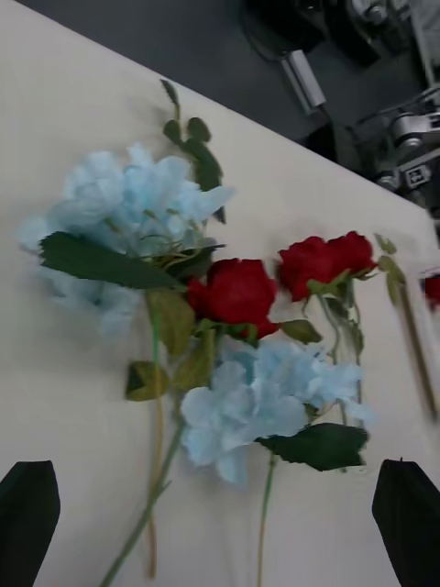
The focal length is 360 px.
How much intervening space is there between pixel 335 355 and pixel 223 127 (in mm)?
350

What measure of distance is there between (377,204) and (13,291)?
2.489ft

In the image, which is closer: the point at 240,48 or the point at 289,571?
the point at 289,571

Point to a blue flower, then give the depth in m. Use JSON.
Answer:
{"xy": [137, 196], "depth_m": 0.237}

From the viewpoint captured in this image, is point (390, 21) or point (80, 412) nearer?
point (80, 412)

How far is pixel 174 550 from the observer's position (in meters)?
0.283

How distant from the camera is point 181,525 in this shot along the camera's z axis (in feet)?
0.959

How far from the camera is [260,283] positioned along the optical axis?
31.4 centimetres

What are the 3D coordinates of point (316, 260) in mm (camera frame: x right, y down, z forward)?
(115, -39, 420)

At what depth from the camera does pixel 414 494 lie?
84 millimetres

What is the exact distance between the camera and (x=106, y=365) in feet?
0.925

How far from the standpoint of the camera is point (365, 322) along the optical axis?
61.5 cm

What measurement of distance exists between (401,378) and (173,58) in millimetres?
1654

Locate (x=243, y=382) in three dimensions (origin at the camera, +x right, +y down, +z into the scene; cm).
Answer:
(2.1, 7.3, 29.6)

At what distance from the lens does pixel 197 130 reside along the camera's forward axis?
414mm

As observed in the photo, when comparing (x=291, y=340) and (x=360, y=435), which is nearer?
(x=360, y=435)

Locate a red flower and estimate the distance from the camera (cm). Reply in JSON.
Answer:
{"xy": [236, 292], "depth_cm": 30.7}

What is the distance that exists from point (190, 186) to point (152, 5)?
1.828 m

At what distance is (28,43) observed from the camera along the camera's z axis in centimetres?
29.9
